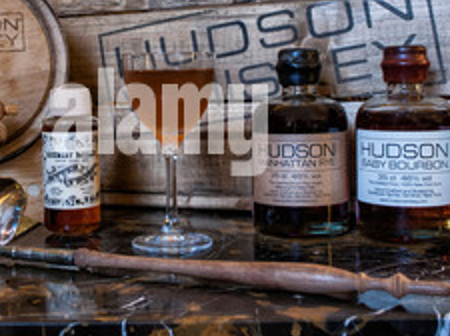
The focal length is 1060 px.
In the real world, how long is the cocktail glass?
Options: 3.9 inches | 13.1 inches | 7.1 inches

7.1 inches

What's the 3D distance the wooden crate located at (303,3) to the cocktail glass located at (171,121)?
Options: 3.3 inches | 7.1 inches

7.1 inches

